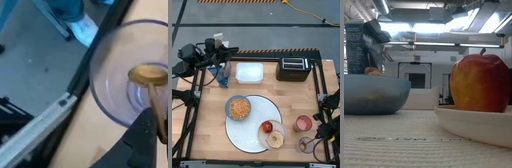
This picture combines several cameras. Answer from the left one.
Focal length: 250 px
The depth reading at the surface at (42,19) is 122.8 cm.
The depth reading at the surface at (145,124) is 8.3 cm.
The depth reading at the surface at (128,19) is 35.1 cm.
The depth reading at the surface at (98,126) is 33.9 cm.
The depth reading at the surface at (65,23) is 111.8 cm.
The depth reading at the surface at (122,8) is 35.2 cm.
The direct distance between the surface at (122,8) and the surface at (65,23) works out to 79.0 cm.
